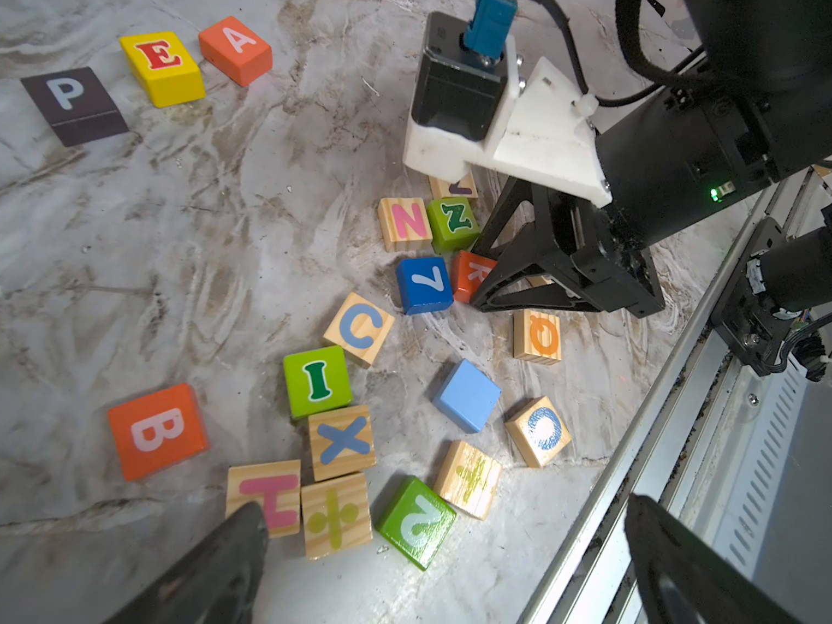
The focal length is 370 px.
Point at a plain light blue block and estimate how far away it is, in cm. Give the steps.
Pixel: (468, 397)
Edges: (446, 379), (490, 415)
Size in the image = √((490 - 446)² + (415 - 379)²) = 57 px
Real size ≈ 3.2 cm
Distance from the camera = focal length · real size / size in the image = 370 · 3.2 / 57 = 20.8 cm
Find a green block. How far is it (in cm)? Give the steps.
Pixel: (417, 520)
Edges: (389, 505), (444, 539)
Size in the image = √((444 - 389)² + (539 - 505)²) = 65 px
Real size ≈ 3.2 cm
Distance from the camera = focal length · real size / size in the image = 370 · 3.2 / 65 = 18.2 cm
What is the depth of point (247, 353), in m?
0.19
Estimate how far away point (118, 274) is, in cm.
18.3
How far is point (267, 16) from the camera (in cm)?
26.9
